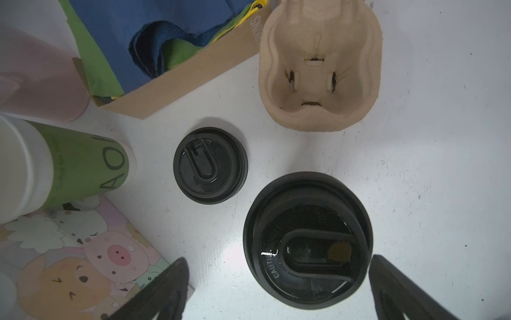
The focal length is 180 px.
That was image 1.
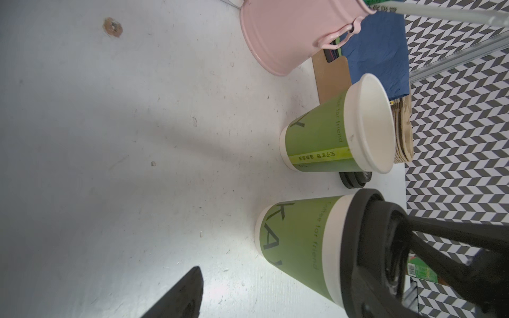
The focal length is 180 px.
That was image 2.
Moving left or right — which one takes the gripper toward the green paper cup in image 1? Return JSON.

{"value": "left"}

